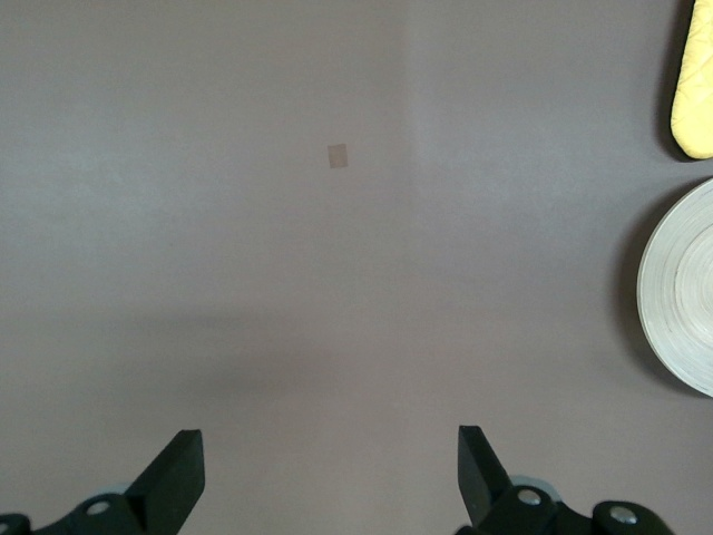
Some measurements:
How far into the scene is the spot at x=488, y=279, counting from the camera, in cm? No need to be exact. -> I'd say 57 cm.
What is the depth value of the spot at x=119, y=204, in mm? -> 573 mm.
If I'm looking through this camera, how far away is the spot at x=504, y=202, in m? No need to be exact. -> It's 0.56 m away.
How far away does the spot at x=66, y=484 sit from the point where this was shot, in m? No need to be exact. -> I'd estimate 0.61 m.
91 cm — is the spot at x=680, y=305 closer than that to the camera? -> yep
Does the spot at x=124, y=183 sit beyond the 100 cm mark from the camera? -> nope
